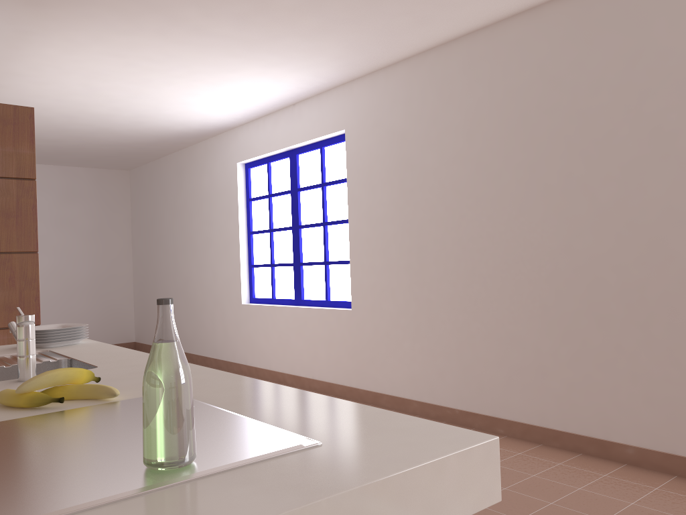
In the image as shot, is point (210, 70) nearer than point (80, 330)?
No

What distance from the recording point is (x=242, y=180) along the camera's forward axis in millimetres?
6066

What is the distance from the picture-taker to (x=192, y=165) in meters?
6.81

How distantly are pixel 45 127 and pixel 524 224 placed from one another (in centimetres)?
464

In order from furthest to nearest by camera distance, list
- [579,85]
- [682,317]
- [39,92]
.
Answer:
[39,92], [579,85], [682,317]

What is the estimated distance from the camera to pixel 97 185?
8.06 metres

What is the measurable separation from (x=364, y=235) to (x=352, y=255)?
0.22 meters

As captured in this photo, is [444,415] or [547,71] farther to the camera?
[444,415]

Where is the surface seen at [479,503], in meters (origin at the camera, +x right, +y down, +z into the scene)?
(0.20, 0.36, 0.88)

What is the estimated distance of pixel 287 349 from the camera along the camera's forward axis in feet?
17.7

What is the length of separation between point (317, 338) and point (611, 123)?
2896 mm

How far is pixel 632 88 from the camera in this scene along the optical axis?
2.99m

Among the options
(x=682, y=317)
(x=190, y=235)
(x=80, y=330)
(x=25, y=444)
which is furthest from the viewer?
(x=190, y=235)

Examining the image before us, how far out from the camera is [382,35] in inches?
147

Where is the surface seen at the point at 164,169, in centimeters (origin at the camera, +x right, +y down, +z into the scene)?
(-223, -110, 742)

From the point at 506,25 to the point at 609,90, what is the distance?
81 cm

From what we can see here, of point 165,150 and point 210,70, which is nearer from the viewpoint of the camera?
point 210,70

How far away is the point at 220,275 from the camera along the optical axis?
6359 millimetres

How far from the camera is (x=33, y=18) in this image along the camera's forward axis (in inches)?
130

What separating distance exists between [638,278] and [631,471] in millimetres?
951

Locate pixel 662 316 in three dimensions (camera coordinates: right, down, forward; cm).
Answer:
(156, 29, 290)

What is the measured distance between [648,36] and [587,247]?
1082mm

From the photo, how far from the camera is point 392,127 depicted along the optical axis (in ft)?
14.1
